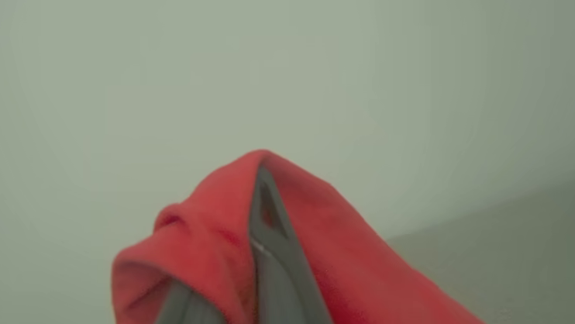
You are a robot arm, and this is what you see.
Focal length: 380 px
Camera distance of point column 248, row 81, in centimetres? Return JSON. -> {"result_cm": 66.3}
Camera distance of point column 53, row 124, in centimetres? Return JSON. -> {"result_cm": 60.5}
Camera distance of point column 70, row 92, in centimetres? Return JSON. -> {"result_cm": 60.1}
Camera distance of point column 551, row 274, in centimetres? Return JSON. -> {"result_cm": 45.4}
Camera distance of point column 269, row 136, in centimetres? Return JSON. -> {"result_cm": 69.4}
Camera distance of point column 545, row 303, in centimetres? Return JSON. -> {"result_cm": 41.3}
